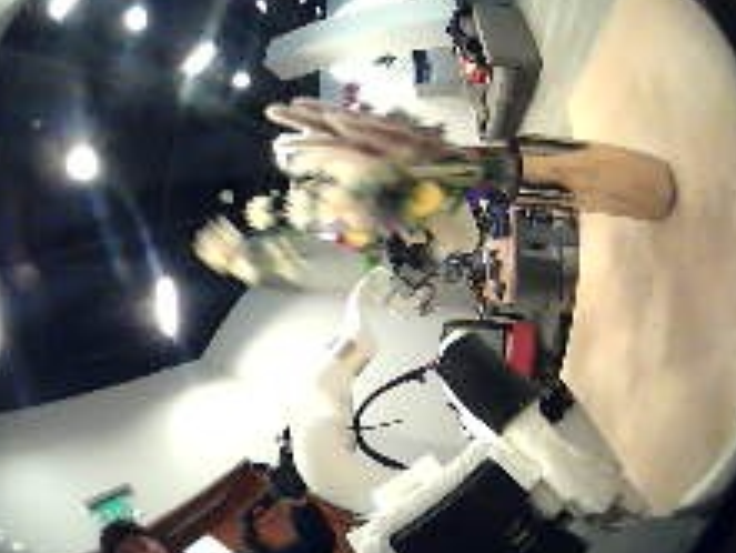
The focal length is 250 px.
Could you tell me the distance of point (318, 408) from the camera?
1.450 feet

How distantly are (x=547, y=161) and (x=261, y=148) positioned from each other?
170.61 inches

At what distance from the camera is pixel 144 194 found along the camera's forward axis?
1.939 meters

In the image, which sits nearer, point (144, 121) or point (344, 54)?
point (144, 121)

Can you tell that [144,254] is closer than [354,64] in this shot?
Yes

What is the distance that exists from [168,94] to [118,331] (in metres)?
2.743

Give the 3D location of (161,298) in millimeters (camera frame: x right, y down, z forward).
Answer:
(-2203, 264, 2169)

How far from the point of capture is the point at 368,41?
268.2cm

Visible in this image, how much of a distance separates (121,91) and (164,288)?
2217 millimetres

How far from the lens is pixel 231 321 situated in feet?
9.836

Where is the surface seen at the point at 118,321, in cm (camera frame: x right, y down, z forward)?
(-249.4, 50.5, 177.7)

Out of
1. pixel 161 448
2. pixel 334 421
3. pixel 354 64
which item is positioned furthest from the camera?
pixel 354 64

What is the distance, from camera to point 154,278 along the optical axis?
2.183 meters

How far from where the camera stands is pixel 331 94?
4012 mm

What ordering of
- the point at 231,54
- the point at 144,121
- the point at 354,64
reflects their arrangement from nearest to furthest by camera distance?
the point at 144,121 < the point at 231,54 < the point at 354,64

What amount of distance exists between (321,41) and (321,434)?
441.7cm

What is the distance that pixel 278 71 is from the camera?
3.337 m

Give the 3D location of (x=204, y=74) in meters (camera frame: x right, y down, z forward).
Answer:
(-2.058, -2.695, 2.279)

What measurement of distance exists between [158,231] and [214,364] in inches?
65.64

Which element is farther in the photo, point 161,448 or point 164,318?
point 164,318

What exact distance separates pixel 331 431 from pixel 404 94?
15.437 feet

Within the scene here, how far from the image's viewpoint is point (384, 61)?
11.637 feet

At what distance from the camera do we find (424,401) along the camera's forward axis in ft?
6.518
